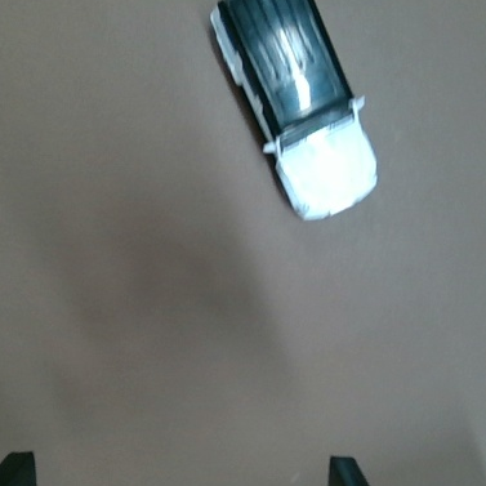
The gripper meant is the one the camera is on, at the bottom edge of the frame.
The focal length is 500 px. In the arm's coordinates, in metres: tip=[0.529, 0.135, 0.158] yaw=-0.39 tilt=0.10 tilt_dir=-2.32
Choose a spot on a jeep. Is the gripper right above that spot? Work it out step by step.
Jeep: at (301, 98)
Where the gripper would land: (209, 325)
Gap right in the picture ≈ 0.051 m
Gap up in the picture ≈ 0.134 m
Picture right, in the arm's axes = (cos(yaw), sin(yaw)) = (cos(-0.39), sin(-0.39)) = (0.925, -0.380)
Picture up, in the arm's axes = (-sin(yaw), cos(yaw)) = (0.380, 0.925)
Move = gap right × picture right + gap up × picture up = 0.051 × (0.925, -0.380) + 0.134 × (0.380, 0.925) = (0.098, 0.105) m
New position = tip + move = (0.529, 0.135) + (0.098, 0.105) = (0.627, 0.240) m
Length of the move = √(0.098² + 0.105²) = 0.144 m
Lined up (within 0.02 m)? 0.144 ≥ 0.02, so no
